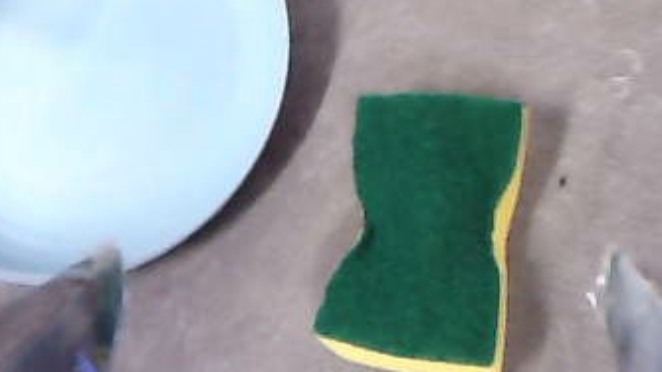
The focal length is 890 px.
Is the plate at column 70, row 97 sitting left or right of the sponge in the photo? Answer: Left
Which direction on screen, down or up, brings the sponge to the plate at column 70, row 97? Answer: Up
